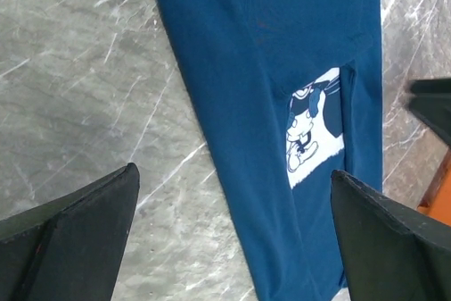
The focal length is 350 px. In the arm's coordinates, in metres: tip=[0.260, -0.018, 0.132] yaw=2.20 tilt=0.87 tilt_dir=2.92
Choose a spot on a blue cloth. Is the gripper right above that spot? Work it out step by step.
Blue cloth: at (269, 0)
Going straight down, the gripper lands at: (118, 112)
Gap right in the image ≈ 0.125 m
Gap up in the image ≈ 0.072 m
Image right, in the arm's axes = (cos(yaw), sin(yaw)) = (cos(2.20), sin(2.20)) = (-0.589, 0.808)
Image up, in the arm's axes = (-sin(yaw), cos(yaw)) = (-0.808, -0.589)
Move = gap right × image right + gap up × image up = 0.125 × (-0.589, 0.808) + 0.072 × (-0.808, -0.589) = (-0.132, 0.059) m
Target = tip + move = (0.260, -0.018) + (-0.132, 0.059) = (0.128, 0.041) m
Distance to move = √((-0.132)² + 0.059²) = 0.145 m
Lined up (within 0.02 m)? 0.145 ≥ 0.02, so no
